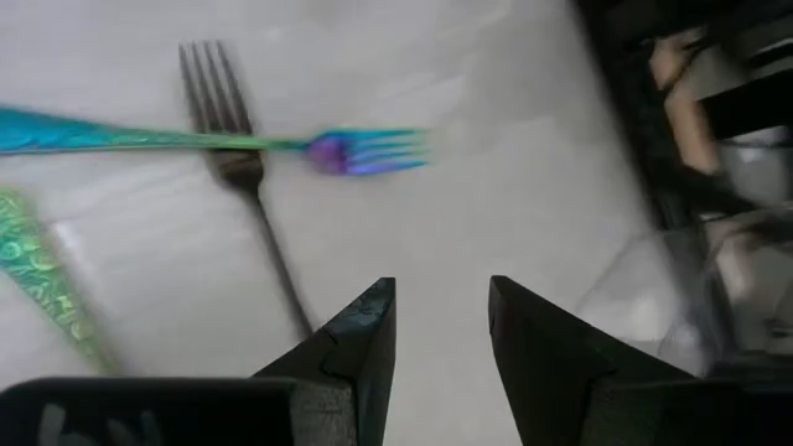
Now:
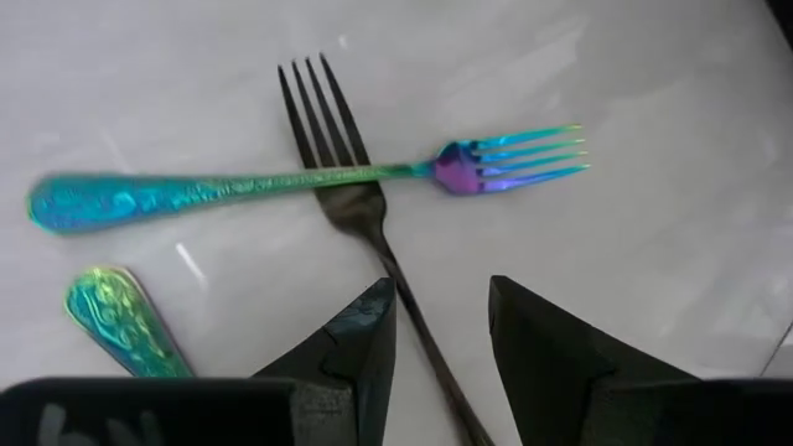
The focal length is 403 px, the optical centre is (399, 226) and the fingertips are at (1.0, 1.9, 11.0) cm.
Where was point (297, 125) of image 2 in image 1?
[192, 95]
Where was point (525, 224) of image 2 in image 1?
[379, 204]
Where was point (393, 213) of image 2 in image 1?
[270, 179]
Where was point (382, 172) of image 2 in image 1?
[264, 145]
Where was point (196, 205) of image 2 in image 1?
[92, 147]
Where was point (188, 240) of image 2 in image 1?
[81, 176]
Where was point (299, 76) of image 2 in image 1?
[197, 56]
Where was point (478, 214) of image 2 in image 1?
[343, 190]
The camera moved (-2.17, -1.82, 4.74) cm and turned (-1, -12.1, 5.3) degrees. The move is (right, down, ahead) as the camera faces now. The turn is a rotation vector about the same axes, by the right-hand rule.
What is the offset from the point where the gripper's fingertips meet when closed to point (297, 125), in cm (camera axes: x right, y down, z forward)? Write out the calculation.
Match in image 1: (192, 95)
Lens distortion: small, but the point shifts too little to triangulate reliably
Depth ≈ 15.7 cm
Right of the camera = (x − centre x) × depth ÷ focal length = (297 − 399) × 15.7 ÷ 403 = -4.0 cm
Down from the camera = (y − centre y) × depth ÷ focal length = (125 − 226) × 15.7 ÷ 403 = -3.9 cm
From the fingertips = (right, down, depth) − fingertips = (-4.0, -3.9, 15.7) − (1.0, 1.9, 11.0) = (-5.0, -5.8, 4.7) cm
If I closed now, would that point be between the fingertips? no
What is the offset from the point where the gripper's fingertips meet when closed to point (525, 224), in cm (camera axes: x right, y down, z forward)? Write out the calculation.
Match in image 1: (379, 204)
Lens distortion: small
With the camera's turn undone = (379, 204) rotated by (1, 12.1, -5.3) degrees = (462, 195)
Shift in x = 462 − 525 = -63 px
Pixels from centre = 462 − 399 = 63 px
Depth = (focal length × move right − pixels from centre × move ahead) ÷ shift = (403 × (-2.17) − 63 × 4.74) ÷ (-63) = (-874.51 − 298.62) ÷ (-63) = -1173.13 ÷ (-63) = 18.6 cm
Right of the camera = (x − centre x) × depth ÷ focal length = (525 − 399) × 18.6 ÷ 403 = 5.8 cm
Down from the camera = (y − centre y) × depth ÷ focal length = (224 − 226) × 18.6 ÷ 403 = -0.1 cm
From the fingertips = (right, down, depth) − fingertips = (5.8, -0.1, 18.6) − (1.0, 1.9, 11.0) = (4.8, -2.0, 7.6) cm
If I closed now, would that point be between the fingertips? no
